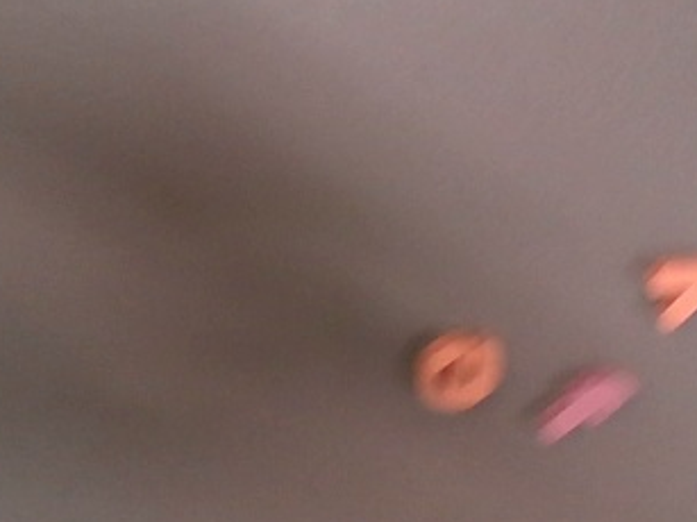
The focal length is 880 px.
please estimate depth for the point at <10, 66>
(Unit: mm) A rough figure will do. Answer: approximately 253 mm
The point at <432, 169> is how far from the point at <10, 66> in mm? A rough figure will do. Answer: approximately 129 mm
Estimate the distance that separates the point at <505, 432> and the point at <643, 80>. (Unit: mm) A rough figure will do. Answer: approximately 130 mm
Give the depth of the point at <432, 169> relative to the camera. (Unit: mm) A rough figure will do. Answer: approximately 278 mm
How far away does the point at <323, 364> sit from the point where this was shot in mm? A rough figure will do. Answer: approximately 297 mm
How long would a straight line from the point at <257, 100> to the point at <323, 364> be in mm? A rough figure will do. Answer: approximately 91 mm
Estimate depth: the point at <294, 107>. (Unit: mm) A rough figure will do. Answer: approximately 266 mm
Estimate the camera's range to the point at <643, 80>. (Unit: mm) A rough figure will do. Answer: approximately 275 mm
